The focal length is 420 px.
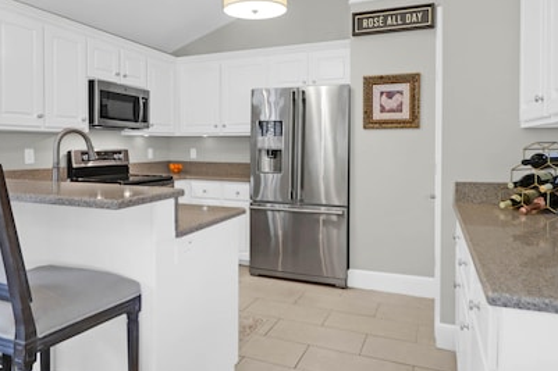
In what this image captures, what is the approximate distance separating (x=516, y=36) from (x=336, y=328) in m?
2.16

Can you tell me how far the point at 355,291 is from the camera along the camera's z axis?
3.85m

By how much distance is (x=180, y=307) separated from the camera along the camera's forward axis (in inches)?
70.6

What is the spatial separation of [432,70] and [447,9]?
1.07m

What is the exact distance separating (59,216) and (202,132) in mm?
3114

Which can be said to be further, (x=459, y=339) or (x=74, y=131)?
(x=459, y=339)

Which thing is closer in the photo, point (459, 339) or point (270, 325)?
point (459, 339)

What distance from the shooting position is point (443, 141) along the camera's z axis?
260cm

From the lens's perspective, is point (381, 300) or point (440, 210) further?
point (381, 300)

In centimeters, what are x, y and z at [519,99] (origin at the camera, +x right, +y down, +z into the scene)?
(132, -48, 241)

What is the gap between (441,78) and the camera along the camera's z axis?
259cm

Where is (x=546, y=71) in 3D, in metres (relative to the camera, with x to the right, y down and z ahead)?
(1.12, -0.49, 1.84)

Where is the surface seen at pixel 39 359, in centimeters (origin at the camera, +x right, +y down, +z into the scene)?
(-103, 74, 182)

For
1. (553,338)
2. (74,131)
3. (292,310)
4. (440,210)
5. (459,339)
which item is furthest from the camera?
(292,310)

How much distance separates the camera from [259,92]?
404 cm

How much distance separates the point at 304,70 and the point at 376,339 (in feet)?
8.39

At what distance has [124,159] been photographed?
428 centimetres

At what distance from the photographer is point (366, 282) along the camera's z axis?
3.89 metres

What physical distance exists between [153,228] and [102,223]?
0.82 ft

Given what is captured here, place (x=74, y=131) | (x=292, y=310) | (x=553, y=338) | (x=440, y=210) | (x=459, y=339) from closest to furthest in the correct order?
1. (x=553, y=338)
2. (x=74, y=131)
3. (x=459, y=339)
4. (x=440, y=210)
5. (x=292, y=310)

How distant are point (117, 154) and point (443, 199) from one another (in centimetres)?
297

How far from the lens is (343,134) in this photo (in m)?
3.77

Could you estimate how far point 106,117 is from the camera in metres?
3.73
